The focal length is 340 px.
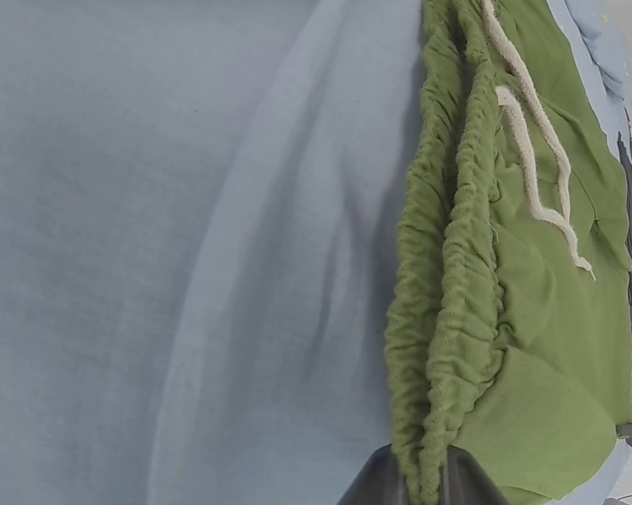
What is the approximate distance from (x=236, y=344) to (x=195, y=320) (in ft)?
0.04

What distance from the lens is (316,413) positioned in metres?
0.09

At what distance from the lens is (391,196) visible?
0.11 m

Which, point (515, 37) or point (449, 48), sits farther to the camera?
point (515, 37)

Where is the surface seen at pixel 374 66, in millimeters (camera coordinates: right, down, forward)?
(18, -70, 116)

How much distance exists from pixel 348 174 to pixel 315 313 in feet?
0.15

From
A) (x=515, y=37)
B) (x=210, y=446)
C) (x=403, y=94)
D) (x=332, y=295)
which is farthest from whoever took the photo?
(x=515, y=37)

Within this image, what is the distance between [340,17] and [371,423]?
0.458 feet

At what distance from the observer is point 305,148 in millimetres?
98

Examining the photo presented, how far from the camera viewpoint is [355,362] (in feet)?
0.32

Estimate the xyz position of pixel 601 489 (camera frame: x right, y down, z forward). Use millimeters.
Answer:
(373, 339, 288)

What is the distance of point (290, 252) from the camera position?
92 mm

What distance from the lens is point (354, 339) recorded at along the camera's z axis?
0.327ft

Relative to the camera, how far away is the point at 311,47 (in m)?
0.10

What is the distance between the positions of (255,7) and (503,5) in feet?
0.53

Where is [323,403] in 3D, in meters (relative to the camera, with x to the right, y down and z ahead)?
(0.001, 0.042, 0.091)

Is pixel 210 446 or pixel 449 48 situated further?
pixel 449 48

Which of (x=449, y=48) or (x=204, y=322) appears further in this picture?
(x=449, y=48)

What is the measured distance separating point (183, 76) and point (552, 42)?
0.24m

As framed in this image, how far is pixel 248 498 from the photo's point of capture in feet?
0.25

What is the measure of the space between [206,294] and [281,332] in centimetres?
2.2

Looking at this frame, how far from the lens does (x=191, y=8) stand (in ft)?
0.27

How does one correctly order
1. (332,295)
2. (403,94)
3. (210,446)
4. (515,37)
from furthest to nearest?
(515,37) > (403,94) > (332,295) > (210,446)
